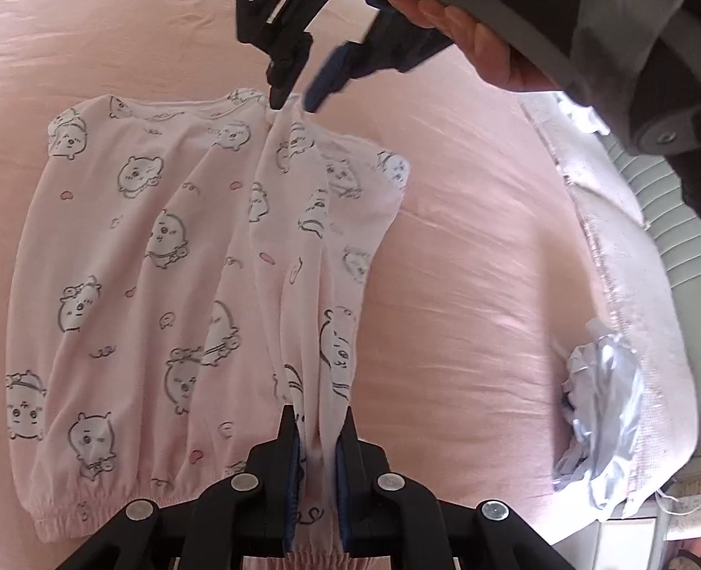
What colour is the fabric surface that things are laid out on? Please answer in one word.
Pink
I want to know how far the point at (403, 451) is from the camera. No need to be exact.
215 mm
Check whether the distance from the camera to the point at (268, 553) exceeds 110 mm. (yes/no)
no
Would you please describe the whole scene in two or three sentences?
A pink garment printed with white cartoon characters lies on a pink sheet, with black gripper jaws at its bottom edge and another black gripper at its top. Part of a hand can be seen near the upper gripper. A crumpled, shiny, silvery-white item lies off to the right.
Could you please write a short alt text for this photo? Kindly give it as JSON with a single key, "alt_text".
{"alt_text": "Black grippers handling a pink garment with a cartoon character print, laid out on a pink sheet"}
So is the pink garment seen at (143, 279) further from the camera than 400 mm, would you say? (yes/no)
no
Depth of the point at (582, 426) from the viewer? No need to be exact.
292 mm
